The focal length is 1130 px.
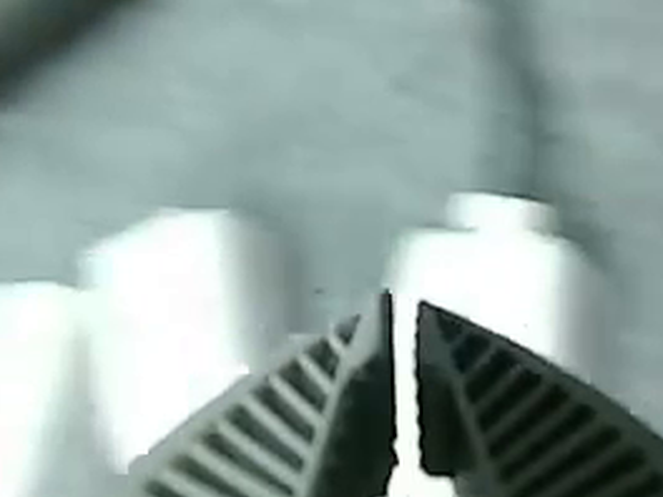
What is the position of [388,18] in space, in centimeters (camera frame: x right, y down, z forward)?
(1.3, -5.3, 26.0)

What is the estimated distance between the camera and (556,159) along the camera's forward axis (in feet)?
0.719

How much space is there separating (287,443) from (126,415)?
16.2cm

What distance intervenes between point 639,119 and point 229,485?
0.136 meters

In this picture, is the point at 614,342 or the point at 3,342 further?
the point at 3,342

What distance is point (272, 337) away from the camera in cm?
24.1

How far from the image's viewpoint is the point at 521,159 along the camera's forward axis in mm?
224

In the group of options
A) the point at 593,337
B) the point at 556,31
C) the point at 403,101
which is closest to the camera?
the point at 593,337

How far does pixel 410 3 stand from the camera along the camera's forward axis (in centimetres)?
25.7

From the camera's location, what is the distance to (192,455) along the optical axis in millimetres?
105

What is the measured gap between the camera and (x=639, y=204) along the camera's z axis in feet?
0.671

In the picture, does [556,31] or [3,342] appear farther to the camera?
[3,342]

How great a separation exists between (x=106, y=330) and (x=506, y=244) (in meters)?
0.100

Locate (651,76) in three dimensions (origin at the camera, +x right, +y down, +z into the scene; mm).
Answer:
(61, -33, 210)

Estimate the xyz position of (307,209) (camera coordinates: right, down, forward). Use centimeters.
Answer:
(-0.5, -0.9, 25.8)

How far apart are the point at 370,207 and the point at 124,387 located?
0.217 feet

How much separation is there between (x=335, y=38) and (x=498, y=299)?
9.9cm

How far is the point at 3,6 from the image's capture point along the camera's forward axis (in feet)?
1.014

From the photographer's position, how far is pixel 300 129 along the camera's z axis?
0.266m

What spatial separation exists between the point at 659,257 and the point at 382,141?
0.241 ft

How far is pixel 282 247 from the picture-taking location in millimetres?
259

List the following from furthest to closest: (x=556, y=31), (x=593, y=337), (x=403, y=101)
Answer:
(x=403, y=101) > (x=556, y=31) > (x=593, y=337)

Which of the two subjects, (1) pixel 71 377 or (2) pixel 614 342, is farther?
(1) pixel 71 377
